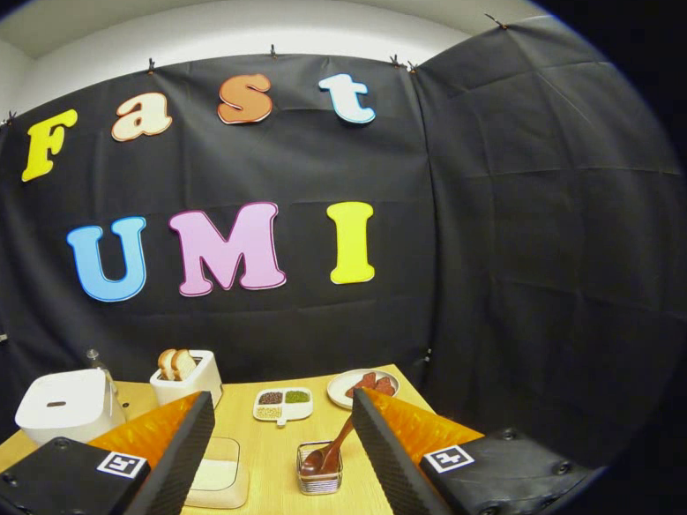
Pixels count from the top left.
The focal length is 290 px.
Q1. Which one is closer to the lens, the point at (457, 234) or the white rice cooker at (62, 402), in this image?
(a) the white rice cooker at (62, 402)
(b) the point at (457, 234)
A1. (a)

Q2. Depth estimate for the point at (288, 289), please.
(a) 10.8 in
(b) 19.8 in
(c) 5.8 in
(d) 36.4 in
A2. (d)

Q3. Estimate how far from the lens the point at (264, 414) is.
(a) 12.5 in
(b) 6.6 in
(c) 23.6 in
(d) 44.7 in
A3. (c)

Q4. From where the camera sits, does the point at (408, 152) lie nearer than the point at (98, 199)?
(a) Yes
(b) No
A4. (b)

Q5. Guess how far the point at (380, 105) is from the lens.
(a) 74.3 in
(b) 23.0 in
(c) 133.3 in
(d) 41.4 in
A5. (d)

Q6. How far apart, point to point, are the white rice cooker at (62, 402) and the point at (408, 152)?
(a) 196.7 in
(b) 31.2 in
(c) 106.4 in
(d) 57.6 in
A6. (d)

